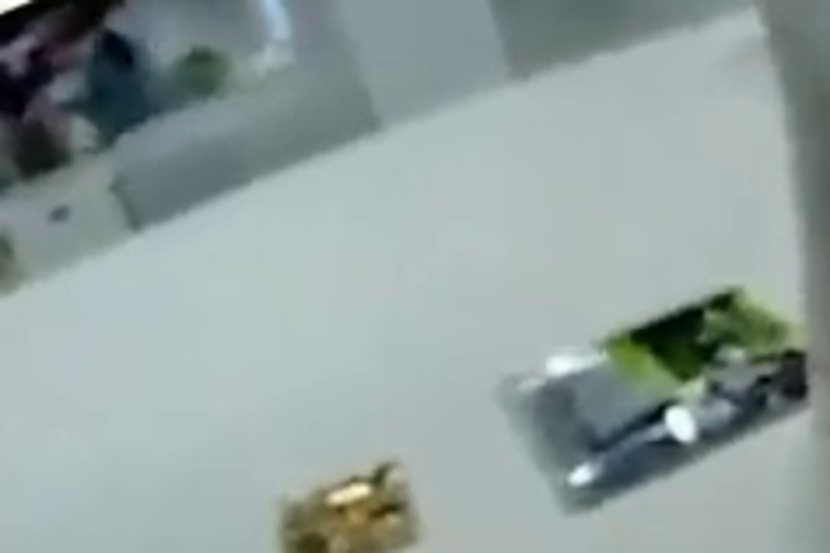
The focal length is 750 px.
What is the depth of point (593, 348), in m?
0.406
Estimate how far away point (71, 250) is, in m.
2.289
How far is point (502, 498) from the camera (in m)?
0.319
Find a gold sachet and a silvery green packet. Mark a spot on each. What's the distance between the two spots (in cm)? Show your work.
Gold sachet: at (341, 519), depth ≈ 34.4 cm
Silvery green packet: at (660, 390), depth ≈ 34.2 cm
Gap in the image plane ≈ 16.8 cm
Depth gap = 34.4 - 34.2 = 0.2 cm
Straight-line distance = √(gap in the image plane² + depth gap²) = √(16.8² + 0.2²) = 16.8 cm
